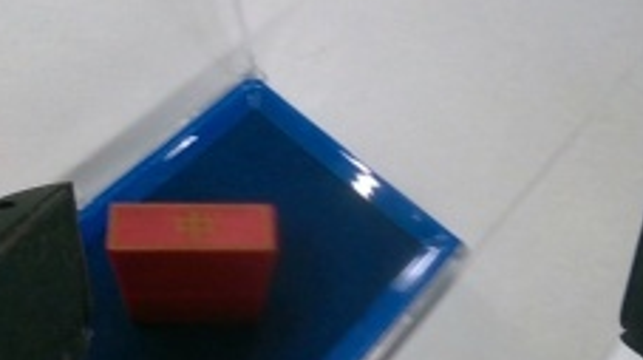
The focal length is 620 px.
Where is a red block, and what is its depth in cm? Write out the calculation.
Pixel: (194, 262)
Endpoints: (111, 262), (276, 262)
Size in the image = 276 - 111 = 165 px
Physical size ≈ 3.2 cm
Distance = focal length × physical size / size in the image = 620 × 3.2 / 165 = 12.0 cm
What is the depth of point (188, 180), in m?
0.17
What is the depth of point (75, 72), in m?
0.20
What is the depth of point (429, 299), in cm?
18.5
